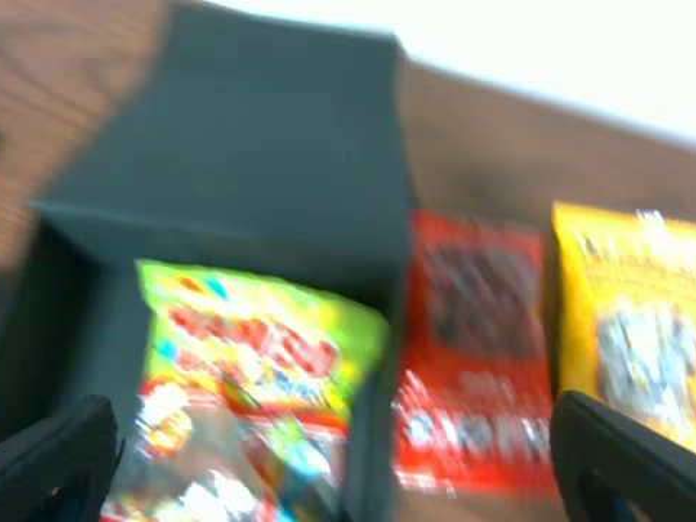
Suppose the red packet seen at column 473, row 399 gets flicked horizontally so it crosses the whole picture before leaving. Does it go left or right?
Options: right | left
left
Which side of the photo is the Haribo bag seen at column 638, row 258 on, right or left?
Options: left | right
right
Would the right arm have the shorter reach to the Haribo bag seen at column 638, row 258, if arms stood at the photo's left and right edges?
Options: yes | no
yes
